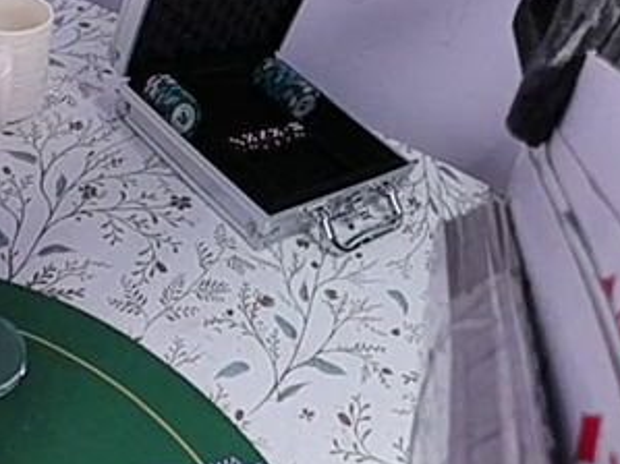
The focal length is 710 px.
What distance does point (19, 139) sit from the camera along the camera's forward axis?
0.554m

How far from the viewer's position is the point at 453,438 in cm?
6.5

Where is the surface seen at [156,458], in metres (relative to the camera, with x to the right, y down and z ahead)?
(-0.089, 0.126, 0.380)

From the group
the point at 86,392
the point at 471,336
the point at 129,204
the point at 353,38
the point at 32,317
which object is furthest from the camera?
the point at 353,38

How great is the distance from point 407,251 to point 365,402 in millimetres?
187

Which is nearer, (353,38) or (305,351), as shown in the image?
(305,351)

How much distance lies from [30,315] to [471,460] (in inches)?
16.29

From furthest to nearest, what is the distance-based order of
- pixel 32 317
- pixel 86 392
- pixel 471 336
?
pixel 32 317 → pixel 86 392 → pixel 471 336

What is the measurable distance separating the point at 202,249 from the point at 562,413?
0.477 metres

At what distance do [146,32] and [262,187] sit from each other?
0.173 m

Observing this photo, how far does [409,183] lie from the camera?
2.323 ft

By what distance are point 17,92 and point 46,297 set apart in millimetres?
201

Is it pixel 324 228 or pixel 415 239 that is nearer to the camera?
pixel 324 228

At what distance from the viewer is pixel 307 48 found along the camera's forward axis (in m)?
0.804

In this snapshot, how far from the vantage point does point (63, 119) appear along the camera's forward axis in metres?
0.594

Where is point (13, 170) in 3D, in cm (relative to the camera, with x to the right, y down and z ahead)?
(-23.4, -4.7, 52.4)

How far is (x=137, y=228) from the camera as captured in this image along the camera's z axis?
20.62 inches

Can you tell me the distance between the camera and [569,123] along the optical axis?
0.092 metres

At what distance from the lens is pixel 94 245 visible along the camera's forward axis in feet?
1.621

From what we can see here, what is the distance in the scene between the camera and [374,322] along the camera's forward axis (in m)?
0.533

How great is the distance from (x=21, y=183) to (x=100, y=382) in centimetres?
19.3

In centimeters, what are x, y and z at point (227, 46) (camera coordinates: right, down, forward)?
(-8.7, -18.5, 69.5)

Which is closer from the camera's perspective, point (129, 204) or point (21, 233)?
point (21, 233)
